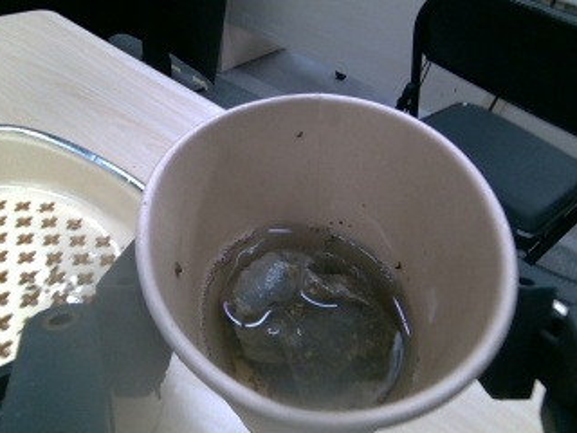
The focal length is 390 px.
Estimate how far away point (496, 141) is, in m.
0.962
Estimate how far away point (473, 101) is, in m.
1.300
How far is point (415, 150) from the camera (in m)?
0.091
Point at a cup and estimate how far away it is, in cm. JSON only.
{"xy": [316, 159], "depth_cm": 11.1}
